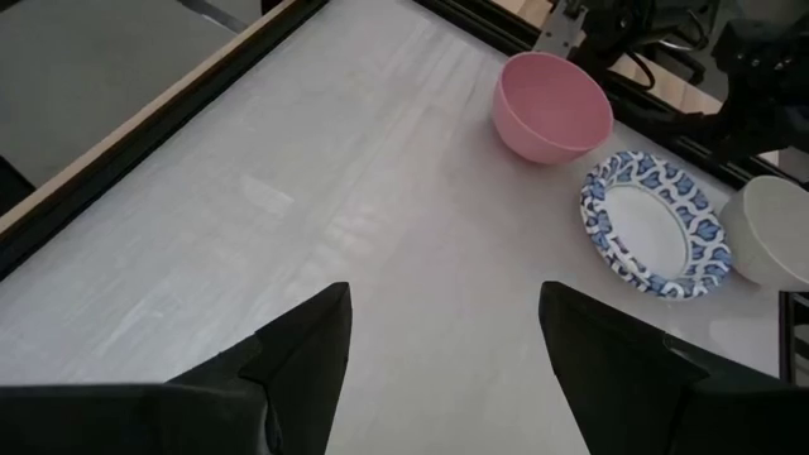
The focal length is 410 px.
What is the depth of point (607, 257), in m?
0.431
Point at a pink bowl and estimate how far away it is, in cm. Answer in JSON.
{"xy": [551, 105], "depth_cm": 53.0}
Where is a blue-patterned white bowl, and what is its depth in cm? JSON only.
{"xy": [636, 169], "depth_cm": 51.3}
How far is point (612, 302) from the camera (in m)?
0.460
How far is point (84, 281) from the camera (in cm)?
33.3
